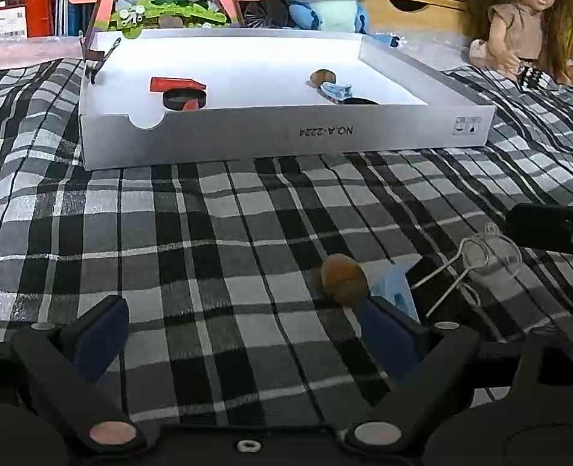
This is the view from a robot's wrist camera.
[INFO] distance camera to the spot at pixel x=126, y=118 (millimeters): 228
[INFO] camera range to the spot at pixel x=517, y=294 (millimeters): 200
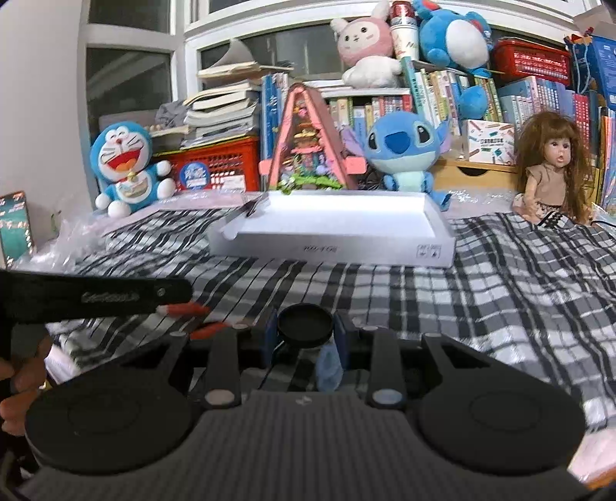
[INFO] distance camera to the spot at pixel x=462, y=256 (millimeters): 314
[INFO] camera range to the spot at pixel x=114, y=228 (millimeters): 523
